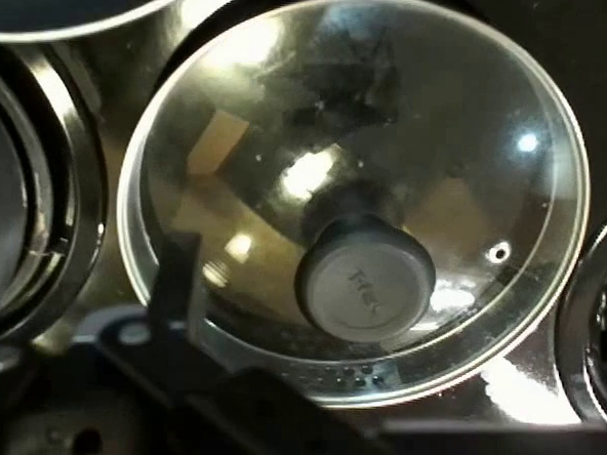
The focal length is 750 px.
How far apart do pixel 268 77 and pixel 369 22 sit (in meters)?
0.051

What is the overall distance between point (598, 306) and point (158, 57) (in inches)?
10.04

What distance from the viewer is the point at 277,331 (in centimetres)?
40.2

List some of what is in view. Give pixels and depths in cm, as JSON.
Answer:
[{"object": "lid", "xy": [418, 115], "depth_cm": 34.4}]

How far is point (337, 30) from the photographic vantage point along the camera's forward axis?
0.323 meters

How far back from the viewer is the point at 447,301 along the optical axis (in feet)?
1.273

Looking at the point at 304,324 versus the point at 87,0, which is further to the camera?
the point at 304,324

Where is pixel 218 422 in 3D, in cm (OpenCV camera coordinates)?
(-1.0, 2.3, 8.9)

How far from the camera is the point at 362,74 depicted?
13.12 inches

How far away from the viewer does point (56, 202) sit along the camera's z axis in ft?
1.149

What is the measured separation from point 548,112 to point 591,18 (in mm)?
47

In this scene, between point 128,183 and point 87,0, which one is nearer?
point 87,0

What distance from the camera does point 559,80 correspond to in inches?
13.39

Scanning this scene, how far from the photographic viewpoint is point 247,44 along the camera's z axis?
32.5 centimetres

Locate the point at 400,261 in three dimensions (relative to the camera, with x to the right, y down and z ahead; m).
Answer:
(0.036, 0.013, 0.284)

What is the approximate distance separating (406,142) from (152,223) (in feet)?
0.418

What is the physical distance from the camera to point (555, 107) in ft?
1.005

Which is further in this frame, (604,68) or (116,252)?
(116,252)
